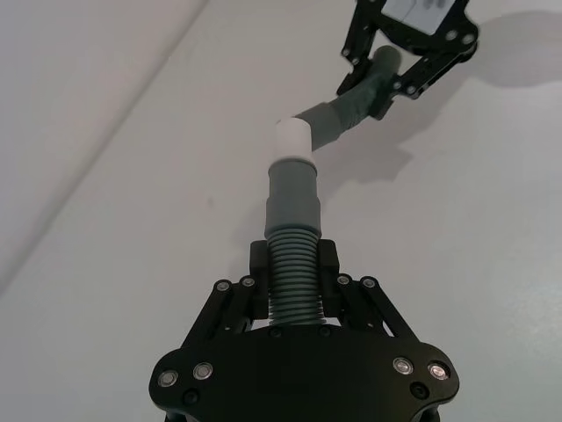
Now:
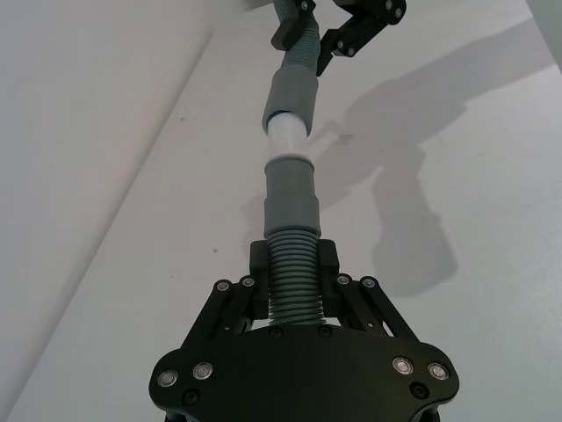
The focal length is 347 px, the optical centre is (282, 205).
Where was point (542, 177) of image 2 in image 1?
out of view
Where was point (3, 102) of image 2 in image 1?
out of view
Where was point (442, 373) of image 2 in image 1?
on the gripper
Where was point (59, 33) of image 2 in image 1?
out of view
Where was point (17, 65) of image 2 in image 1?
out of view
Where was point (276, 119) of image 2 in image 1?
moved
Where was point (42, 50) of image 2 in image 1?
out of view
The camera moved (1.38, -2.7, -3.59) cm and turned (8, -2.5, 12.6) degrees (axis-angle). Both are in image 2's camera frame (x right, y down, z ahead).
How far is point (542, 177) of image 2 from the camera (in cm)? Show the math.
Same point in image 1: out of view, so can't triangulate
Depth by eye ≈ 25.8 cm
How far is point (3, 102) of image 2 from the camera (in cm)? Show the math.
Same point in image 1: out of view, so can't triangulate
Depth by eye ≈ 36.3 cm
